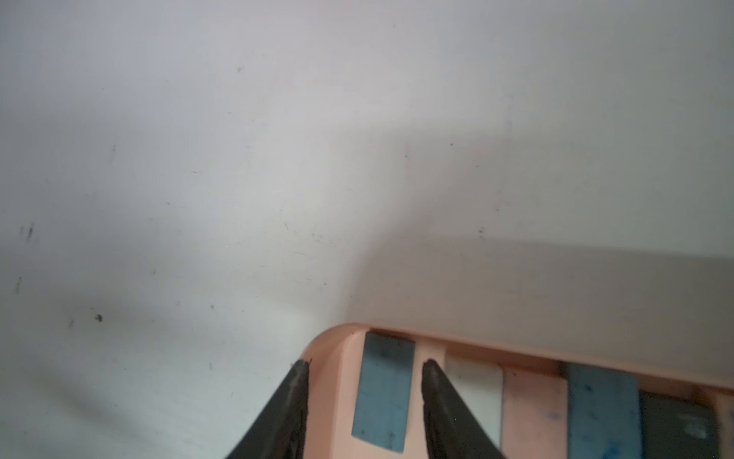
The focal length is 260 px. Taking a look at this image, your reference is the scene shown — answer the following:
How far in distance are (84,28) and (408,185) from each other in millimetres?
313

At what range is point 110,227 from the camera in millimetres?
183

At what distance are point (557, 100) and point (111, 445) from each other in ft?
1.04

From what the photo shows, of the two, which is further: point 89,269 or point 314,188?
point 89,269

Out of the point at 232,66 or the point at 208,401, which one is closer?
the point at 208,401

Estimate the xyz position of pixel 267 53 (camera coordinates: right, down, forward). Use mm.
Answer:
(-68, -112, 179)

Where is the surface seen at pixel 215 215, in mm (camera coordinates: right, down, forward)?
(-97, -7, 167)

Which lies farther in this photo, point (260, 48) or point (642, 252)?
point (260, 48)

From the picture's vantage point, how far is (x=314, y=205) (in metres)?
0.15

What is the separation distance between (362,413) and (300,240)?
0.09 m

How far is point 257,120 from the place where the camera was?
0.17m

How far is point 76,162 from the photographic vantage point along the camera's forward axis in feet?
0.66

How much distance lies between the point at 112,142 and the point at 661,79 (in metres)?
0.35

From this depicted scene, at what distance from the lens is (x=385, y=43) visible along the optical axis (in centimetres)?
16.1

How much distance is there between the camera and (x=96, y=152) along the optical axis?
0.20 meters

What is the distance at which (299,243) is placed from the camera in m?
0.15

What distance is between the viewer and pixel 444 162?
0.14 m

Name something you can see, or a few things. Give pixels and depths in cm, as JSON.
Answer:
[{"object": "white eraser", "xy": [474, 394], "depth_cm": 11.4}, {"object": "blue eraser", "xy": [384, 389], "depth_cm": 12.2}]
